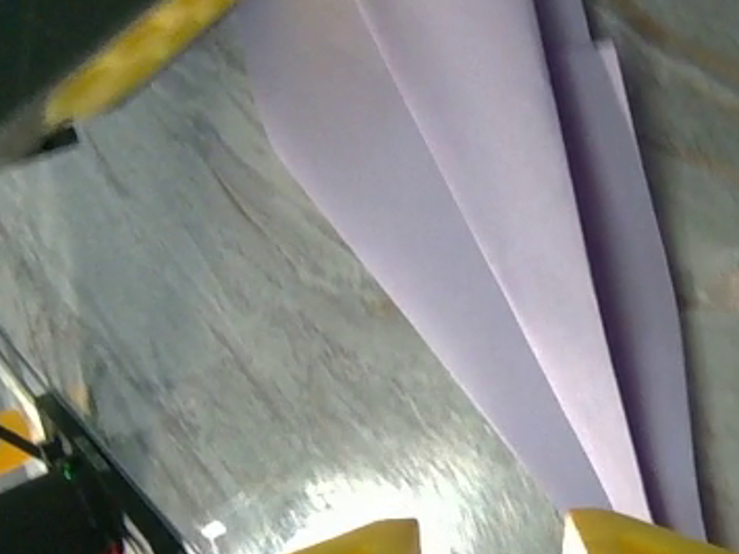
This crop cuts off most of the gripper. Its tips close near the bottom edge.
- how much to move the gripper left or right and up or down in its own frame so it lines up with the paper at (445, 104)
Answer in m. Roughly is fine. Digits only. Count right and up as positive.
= -0.01, 0.04
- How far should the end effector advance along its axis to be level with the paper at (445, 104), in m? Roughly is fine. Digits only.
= 0.06
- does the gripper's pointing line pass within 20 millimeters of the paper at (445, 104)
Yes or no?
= No.
